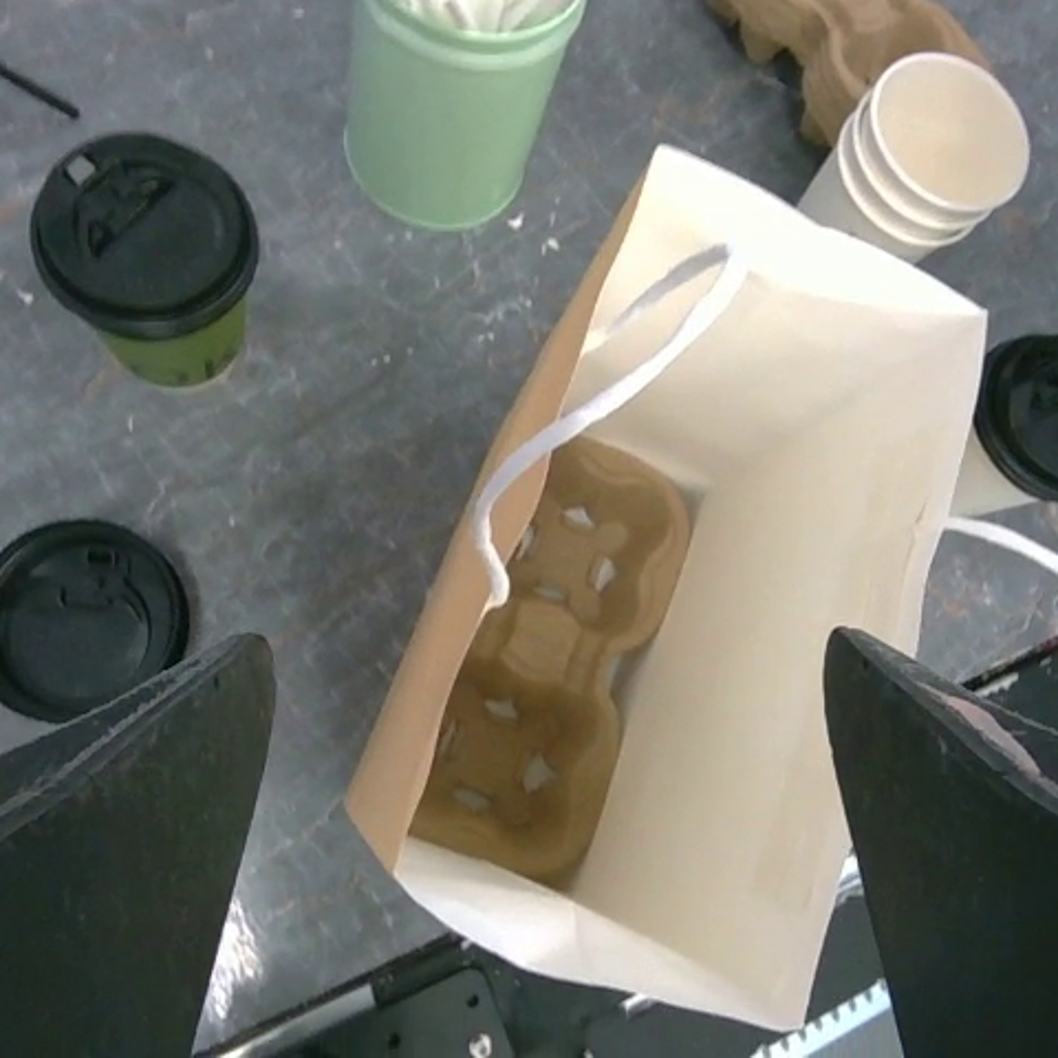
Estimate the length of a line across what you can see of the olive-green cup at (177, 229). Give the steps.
Actual span ~ 8.5 cm
Endpoints: (87, 320), (230, 177)
Span in pixels = sqrt((230 - 87)**2 + (320 - 177)**2) = 202 px
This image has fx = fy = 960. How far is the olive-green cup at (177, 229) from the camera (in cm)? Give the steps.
Distance = focal length * actual span / span in pixels = 960 * 8.5 / 202 = 40.4 cm
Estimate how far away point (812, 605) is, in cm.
33.0
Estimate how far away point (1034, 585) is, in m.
0.593
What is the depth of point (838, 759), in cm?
13.9
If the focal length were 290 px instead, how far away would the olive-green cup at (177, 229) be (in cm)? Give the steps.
Distance = focal length * actual span / span in pixels = 290 * 8.5 / 202 = 12.2 cm
